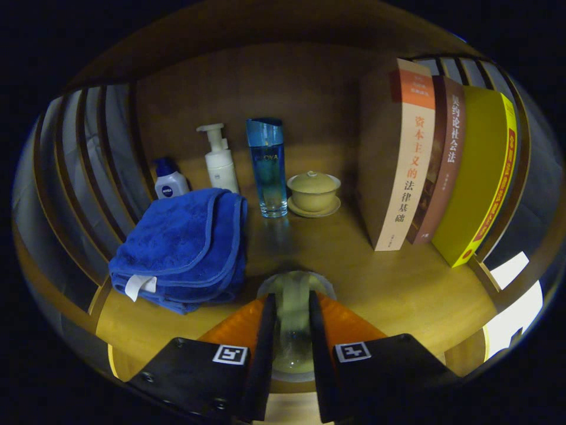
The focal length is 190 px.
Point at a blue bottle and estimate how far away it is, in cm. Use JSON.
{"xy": [263, 127], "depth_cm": 23.9}
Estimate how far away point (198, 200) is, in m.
0.219
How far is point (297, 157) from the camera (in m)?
0.337
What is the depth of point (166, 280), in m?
0.166
